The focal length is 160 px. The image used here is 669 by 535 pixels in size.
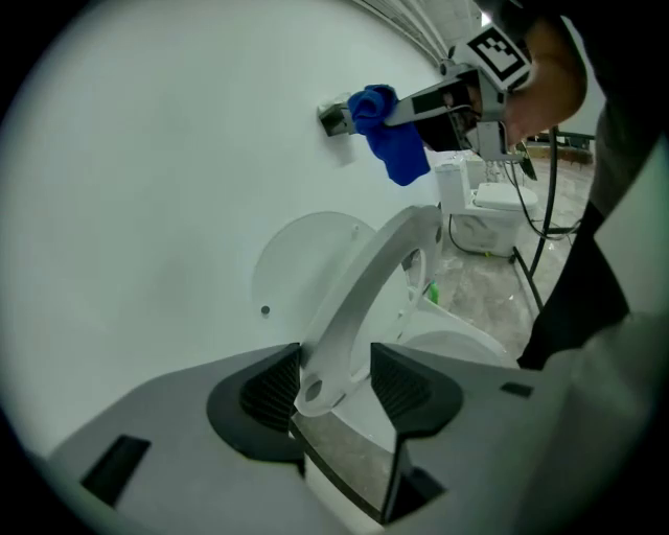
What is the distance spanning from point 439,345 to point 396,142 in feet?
1.730

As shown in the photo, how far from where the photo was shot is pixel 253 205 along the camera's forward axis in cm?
43.8

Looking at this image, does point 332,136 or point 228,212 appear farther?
point 332,136

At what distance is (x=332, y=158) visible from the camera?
1.896 feet

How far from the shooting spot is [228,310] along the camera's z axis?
0.439 metres

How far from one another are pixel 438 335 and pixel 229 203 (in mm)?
708

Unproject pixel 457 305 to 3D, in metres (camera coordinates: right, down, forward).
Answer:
(0.712, 0.223, 0.762)

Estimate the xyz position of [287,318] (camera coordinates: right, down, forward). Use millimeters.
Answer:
(-87, 97, 284)

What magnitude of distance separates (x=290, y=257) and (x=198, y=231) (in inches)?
12.47

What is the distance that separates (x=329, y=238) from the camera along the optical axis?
1.041 ft

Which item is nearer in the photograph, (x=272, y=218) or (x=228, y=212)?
(x=228, y=212)

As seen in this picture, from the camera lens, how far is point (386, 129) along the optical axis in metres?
0.145

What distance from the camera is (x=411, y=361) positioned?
6.4cm

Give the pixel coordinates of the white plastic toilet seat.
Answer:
(366, 283)

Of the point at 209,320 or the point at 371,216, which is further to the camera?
the point at 371,216

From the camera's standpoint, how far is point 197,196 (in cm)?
33.2

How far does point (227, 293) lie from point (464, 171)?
1.373m

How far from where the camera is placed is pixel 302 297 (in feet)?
0.978
